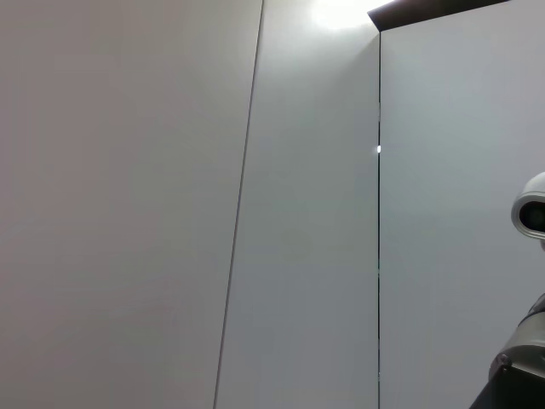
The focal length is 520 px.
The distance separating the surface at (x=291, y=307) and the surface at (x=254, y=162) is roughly 19.9 centimeters.
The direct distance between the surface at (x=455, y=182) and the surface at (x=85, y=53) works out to 72.1 centimeters.
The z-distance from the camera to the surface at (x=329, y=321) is 78.0 centimeters.
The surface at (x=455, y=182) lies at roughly 95.0 centimeters from the camera.
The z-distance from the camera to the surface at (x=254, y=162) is 64.4 centimeters.
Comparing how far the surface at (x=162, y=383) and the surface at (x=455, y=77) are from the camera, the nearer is the surface at (x=162, y=383).
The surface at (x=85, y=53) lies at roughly 43.0 centimeters from the camera.
